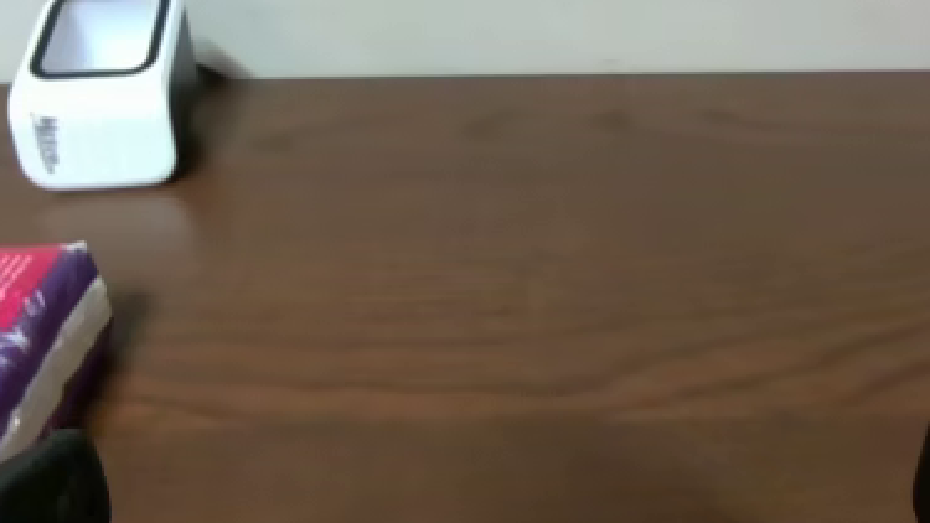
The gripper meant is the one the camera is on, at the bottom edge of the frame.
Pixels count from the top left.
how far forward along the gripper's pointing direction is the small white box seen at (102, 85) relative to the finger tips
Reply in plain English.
The gripper's remaining advance to be level with the small white box seen at (102, 85) is 362 mm.
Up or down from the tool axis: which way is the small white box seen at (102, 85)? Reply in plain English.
For pointing at the small white box seen at (102, 85), the required vertical shift in gripper coordinates is down.
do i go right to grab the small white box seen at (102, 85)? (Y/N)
N
